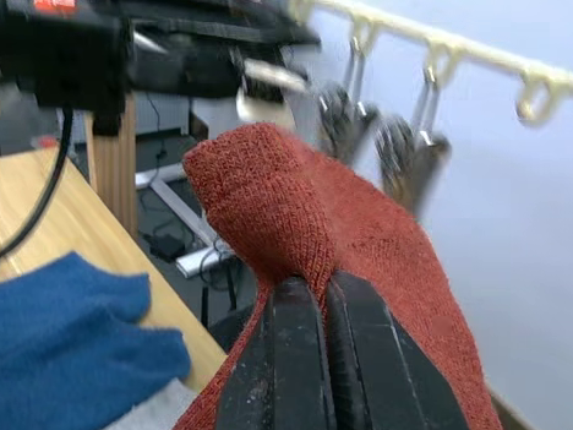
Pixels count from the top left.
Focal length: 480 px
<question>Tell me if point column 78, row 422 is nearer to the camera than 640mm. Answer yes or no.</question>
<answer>Yes</answer>
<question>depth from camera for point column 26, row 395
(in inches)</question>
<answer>11.9in</answer>
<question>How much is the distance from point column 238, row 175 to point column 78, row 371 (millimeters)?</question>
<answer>280mm</answer>
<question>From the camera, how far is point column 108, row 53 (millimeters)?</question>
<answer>163mm</answer>
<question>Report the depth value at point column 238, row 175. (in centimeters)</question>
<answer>10.7cm</answer>
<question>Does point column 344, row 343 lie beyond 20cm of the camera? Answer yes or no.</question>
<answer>No</answer>
